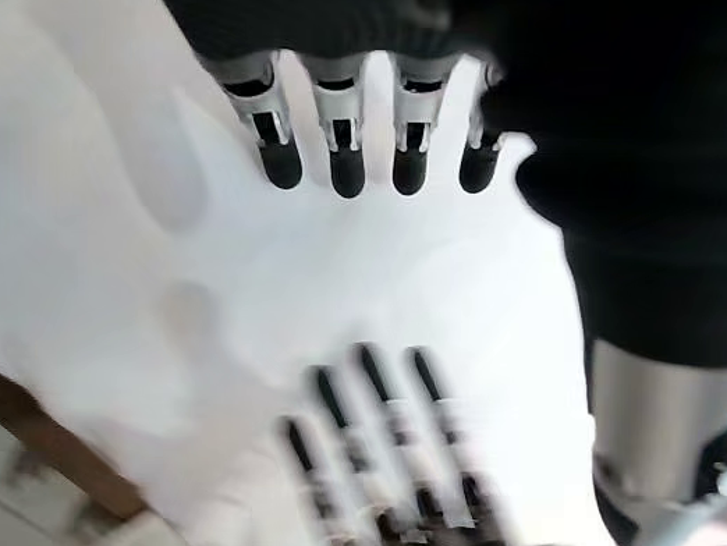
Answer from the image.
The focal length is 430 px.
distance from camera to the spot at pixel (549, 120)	2.4 inches.
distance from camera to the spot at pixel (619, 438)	3.5 inches.
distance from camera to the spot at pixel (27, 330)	7.0 inches.
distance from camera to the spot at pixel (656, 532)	3.7 inches.
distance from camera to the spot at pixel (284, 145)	6.5 inches.
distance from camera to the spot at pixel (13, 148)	6.6 inches.
